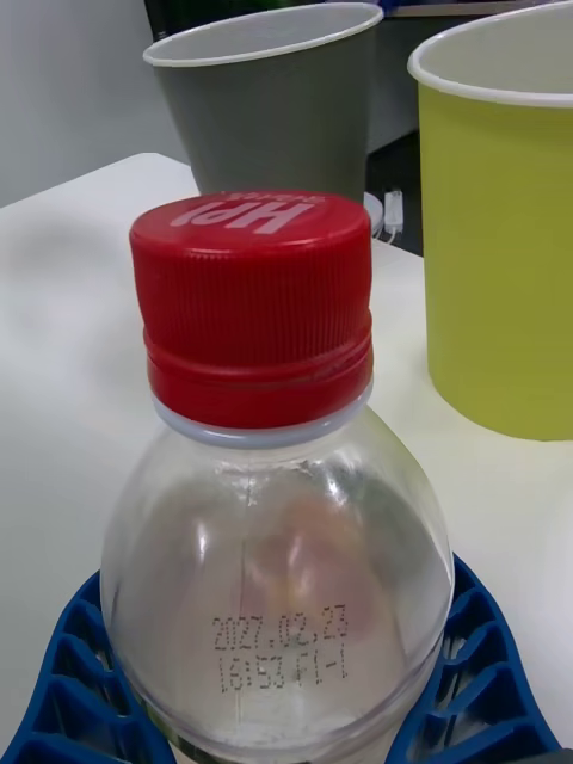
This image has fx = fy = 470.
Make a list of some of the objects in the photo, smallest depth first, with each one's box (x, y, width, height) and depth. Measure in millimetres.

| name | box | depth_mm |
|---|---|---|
| yellow-green bucket | [408, 0, 165, 439] | 198 |
| white power adapter | [383, 190, 20, 54] | 2054 |

